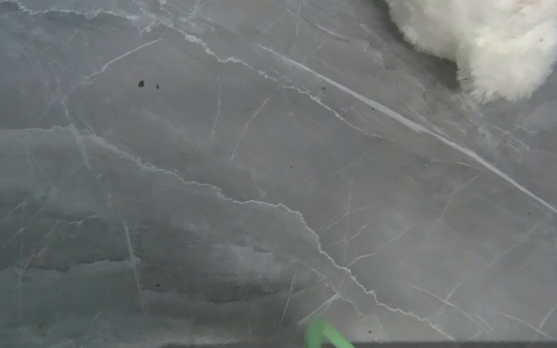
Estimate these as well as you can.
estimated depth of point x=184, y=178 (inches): 8.6
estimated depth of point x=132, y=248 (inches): 7.9
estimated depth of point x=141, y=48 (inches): 9.8
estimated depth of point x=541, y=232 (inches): 8.5
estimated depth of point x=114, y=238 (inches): 8.0
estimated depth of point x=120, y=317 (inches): 7.4
